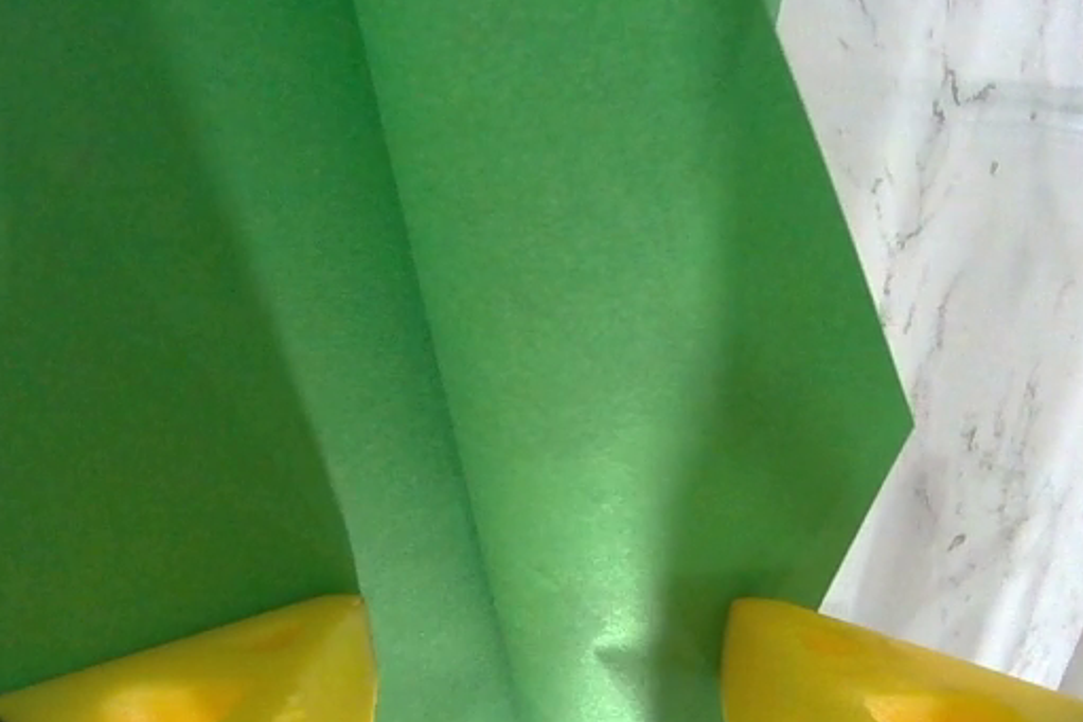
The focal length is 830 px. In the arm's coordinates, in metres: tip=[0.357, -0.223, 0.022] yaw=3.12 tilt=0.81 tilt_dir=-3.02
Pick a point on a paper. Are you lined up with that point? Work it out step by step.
Paper: at (564, 301)
Going straight down, the gripper lands at: (464, 583)
Offset right in the image: about 0.007 m
Offset up in the image: about 0.038 m
Image right, in the arm's axes = (cos(yaw), sin(yaw)) = (cos(3.12), sin(3.12)) = (-1.000, 0.022)
Image up, in the arm's axes = (-sin(yaw), cos(yaw)) = (-0.022, -1.000)
Move = offset right * image right + offset up * image up = 0.007 * (-1.000, 0.022) + 0.038 * (-0.022, -1.000) = (-0.008, -0.038) m
Goal = tip + move = (0.357, -0.223) + (-0.008, -0.038) = (0.349, -0.261) m
Distance to move = sqrt((-0.008)^2 + (-0.038)^2) = 0.039 m
Lined up (within 0.02 m)? 0.039 >= 0.02, so no
